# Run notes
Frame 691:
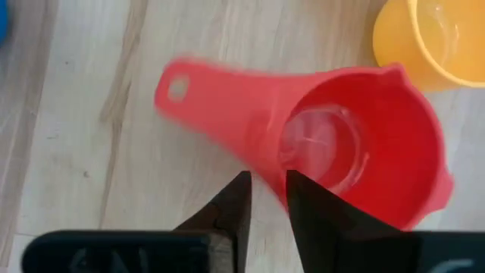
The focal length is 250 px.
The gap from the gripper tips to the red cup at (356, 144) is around 65 millimeters.
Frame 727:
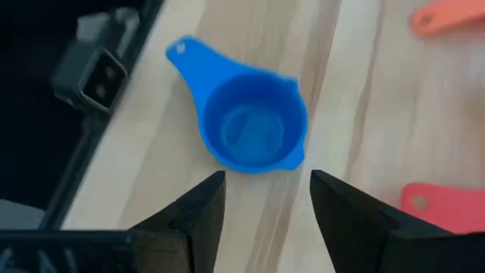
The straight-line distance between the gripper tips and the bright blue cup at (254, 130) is 121 millimeters.
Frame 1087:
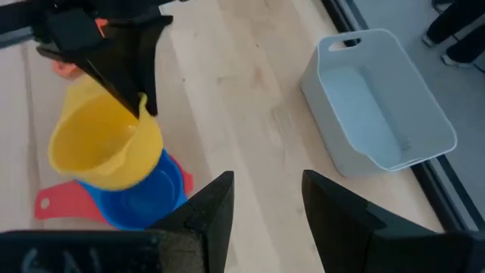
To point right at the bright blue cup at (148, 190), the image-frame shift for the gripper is down.
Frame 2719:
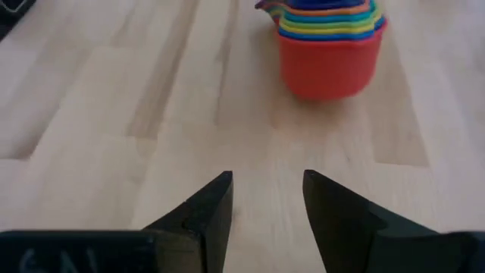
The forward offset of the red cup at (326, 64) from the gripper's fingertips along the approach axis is 99 millimeters.
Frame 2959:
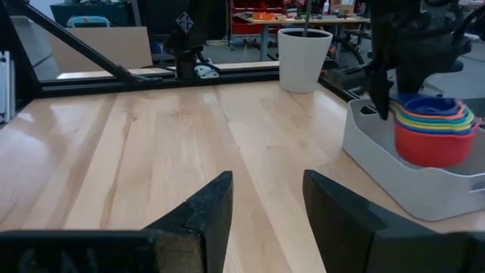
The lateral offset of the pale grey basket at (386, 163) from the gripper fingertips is 179 millimeters to the right.
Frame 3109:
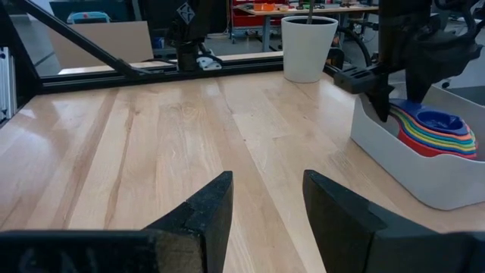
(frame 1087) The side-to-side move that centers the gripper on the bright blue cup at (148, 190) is 121 millimeters to the left.
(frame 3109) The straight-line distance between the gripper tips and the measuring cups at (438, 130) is 299 millimeters.
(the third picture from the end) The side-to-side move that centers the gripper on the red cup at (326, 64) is 52 millimeters to the right.
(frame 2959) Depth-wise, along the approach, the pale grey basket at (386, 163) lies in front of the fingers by 199 millimeters.
